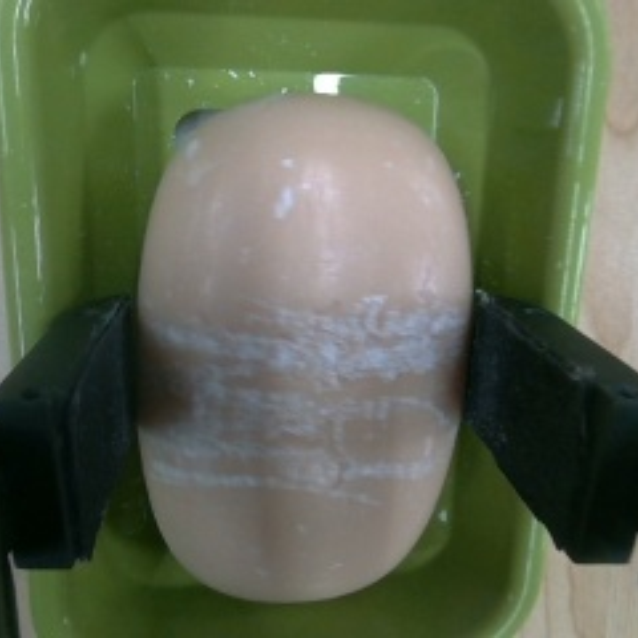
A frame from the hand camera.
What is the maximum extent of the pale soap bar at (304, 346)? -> close to 74 mm
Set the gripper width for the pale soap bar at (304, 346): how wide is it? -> Maybe 47 mm.
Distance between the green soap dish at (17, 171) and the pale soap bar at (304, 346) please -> Looks like 49 mm.
